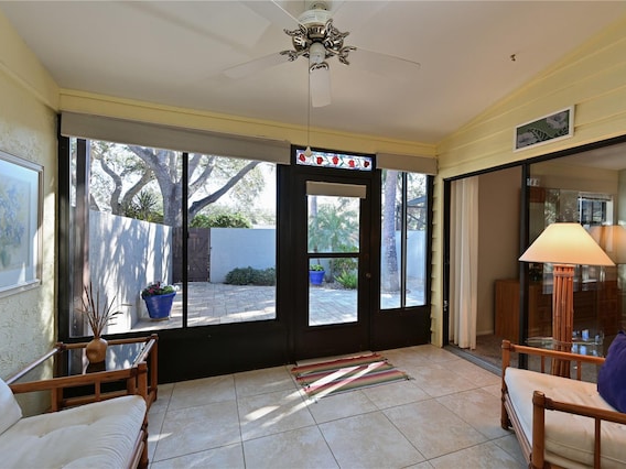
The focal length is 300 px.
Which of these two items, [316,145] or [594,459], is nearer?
[594,459]

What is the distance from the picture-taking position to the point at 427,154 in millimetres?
3782

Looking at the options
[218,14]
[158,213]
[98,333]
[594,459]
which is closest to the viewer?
[594,459]

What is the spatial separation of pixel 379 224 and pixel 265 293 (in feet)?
5.22

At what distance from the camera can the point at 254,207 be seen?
3151 mm

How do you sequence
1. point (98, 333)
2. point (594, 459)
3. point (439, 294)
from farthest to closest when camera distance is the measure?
1. point (439, 294)
2. point (98, 333)
3. point (594, 459)

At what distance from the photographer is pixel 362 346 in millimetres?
3534

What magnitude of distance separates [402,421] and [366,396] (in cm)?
40

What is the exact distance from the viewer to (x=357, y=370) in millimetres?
3059

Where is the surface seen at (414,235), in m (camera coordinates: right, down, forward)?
(1.32, 0.01, 3.80)

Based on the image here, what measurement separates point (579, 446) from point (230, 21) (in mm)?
3055

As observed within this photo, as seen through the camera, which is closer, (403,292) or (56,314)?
(56,314)

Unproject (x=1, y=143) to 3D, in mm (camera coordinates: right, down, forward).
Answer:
(-1904, -556, 1837)

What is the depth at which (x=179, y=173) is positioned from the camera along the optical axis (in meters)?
2.89

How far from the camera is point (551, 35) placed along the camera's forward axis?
6.98ft

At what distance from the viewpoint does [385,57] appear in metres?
1.72

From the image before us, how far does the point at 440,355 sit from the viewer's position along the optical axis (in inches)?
138

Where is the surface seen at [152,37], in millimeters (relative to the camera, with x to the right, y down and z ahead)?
(-1100, -1352, 2047)

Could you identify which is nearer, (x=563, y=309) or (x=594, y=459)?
(x=594, y=459)

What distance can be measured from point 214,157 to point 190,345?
6.12 feet

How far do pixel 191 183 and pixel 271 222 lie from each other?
889 mm

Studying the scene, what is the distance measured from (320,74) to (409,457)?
7.97ft

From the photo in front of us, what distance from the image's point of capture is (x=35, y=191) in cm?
217
